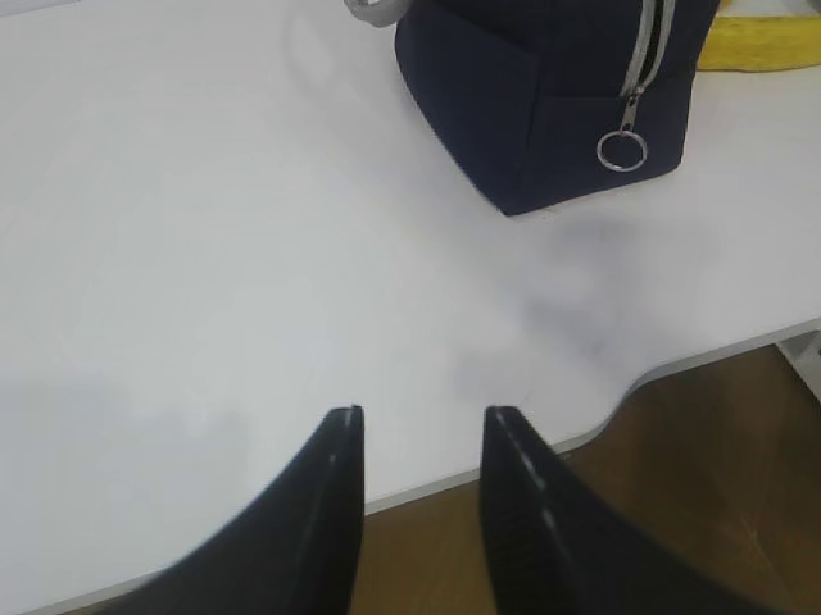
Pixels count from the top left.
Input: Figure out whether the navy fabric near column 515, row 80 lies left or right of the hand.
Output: right
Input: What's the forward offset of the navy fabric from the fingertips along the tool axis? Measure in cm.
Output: 29.7 centimeters
